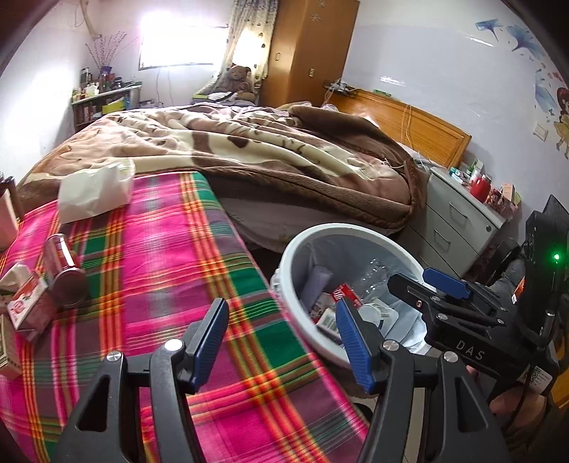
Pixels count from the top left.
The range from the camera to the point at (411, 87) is 1047 mm.
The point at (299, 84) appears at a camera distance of 1590 mm.
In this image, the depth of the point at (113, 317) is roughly 166 mm.
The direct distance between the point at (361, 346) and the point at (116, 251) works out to 286 mm.
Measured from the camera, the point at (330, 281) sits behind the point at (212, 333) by 293 mm.
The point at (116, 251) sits 224 mm from the camera.
